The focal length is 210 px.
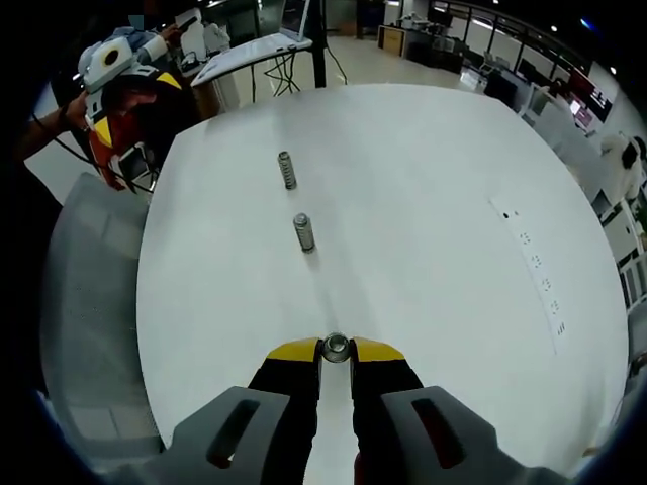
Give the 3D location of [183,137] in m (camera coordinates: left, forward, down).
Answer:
(0.369, 0.385, -0.271)

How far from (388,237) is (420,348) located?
0.13 meters

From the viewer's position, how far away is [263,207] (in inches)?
10.48

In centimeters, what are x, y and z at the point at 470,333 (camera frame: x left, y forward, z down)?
(-15.2, 18.5, 9.5)

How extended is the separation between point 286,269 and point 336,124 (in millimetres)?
286

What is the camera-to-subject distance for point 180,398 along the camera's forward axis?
0.15 metres

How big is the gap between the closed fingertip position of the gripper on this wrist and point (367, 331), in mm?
79

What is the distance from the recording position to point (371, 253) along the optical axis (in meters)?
0.23

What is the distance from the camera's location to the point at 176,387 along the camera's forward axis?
16.0 centimetres

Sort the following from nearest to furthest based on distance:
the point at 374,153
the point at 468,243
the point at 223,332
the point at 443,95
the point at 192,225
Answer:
the point at 223,332
the point at 468,243
the point at 192,225
the point at 374,153
the point at 443,95

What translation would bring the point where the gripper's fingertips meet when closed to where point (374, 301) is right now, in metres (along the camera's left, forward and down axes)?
(-0.039, 0.083, -0.007)

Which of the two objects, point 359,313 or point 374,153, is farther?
point 374,153

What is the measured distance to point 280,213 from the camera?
26.1cm

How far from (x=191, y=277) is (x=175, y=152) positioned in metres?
0.34

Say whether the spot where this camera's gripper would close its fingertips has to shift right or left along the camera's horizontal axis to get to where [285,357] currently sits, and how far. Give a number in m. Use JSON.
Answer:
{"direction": "left", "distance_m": 0.025}

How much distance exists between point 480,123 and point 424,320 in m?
0.54

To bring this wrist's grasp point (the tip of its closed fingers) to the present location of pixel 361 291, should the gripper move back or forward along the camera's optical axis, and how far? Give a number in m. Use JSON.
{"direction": "forward", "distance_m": 0.089}

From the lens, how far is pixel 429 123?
36.4 centimetres

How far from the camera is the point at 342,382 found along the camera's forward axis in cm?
17.3

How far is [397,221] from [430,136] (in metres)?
0.23

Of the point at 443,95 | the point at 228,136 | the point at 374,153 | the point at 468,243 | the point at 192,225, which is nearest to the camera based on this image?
the point at 468,243

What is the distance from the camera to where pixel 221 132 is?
14.49 inches

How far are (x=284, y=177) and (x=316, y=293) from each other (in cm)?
15.2

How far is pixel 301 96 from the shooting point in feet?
1.40

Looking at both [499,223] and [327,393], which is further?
[499,223]

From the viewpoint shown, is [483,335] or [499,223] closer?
[483,335]

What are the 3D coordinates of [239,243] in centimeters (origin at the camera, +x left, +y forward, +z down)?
(11.3, 24.3, -0.5)
